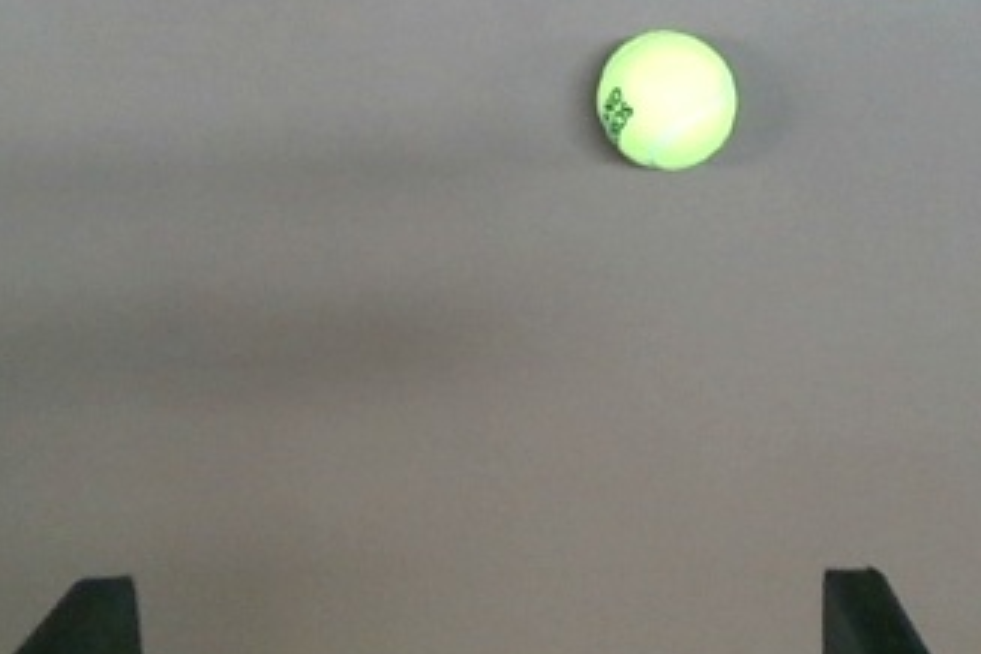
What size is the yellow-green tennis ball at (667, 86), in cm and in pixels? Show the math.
Real span ≈ 6.7 cm
Edge pixels: (667, 31), (667, 169)
Span in the image = 169 − 31 = 138 px
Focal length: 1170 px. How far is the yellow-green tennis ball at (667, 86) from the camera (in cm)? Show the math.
Depth = focal length × real span ÷ span in the image = 1170 × 6.7 ÷ 138 = 56.8 cm
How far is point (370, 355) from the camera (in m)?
0.636
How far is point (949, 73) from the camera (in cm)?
61.1
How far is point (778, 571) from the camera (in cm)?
65.7
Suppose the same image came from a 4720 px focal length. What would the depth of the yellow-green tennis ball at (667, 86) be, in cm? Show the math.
Depth = focal length × real span ÷ span in the image = 4720 × 6.7 ÷ 138 = 229.2 cm
